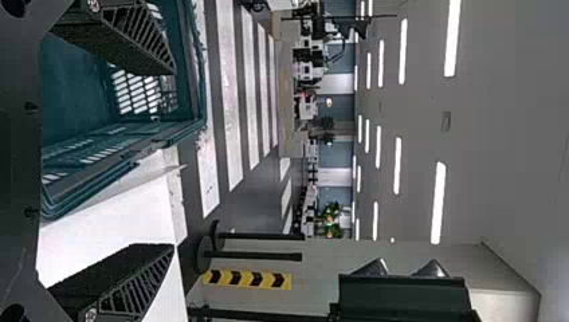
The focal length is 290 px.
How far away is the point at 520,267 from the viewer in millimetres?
2394

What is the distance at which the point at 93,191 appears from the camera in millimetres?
240

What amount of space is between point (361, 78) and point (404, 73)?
12.072 feet

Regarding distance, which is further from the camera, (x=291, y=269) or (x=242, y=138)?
(x=242, y=138)

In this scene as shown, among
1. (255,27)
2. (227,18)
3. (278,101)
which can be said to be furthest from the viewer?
(278,101)

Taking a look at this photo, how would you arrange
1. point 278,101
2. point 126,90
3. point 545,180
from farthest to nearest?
point 278,101
point 545,180
point 126,90

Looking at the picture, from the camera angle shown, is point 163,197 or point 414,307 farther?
point 414,307

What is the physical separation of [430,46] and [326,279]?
3.871 metres

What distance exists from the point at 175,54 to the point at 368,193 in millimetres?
9515

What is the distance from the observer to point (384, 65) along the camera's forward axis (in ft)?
24.671

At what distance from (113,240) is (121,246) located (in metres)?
0.023

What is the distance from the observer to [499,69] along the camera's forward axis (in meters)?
2.682

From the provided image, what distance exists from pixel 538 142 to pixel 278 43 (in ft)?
17.352

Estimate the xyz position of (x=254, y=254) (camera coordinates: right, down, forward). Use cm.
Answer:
(-25.7, 80.4, 246.8)

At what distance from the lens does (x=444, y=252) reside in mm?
2790

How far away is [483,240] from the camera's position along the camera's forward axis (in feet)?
9.603

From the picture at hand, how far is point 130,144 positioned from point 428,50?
505.5cm

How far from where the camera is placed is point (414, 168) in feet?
17.189

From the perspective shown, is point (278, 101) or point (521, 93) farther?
point (278, 101)

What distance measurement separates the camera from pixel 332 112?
10320 mm

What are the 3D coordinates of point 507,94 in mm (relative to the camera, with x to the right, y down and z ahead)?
(1987, -580, 2565)

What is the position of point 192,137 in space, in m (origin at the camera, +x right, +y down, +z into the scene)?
(-0.760, -0.183, 2.402)

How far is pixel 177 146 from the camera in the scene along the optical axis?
2170mm
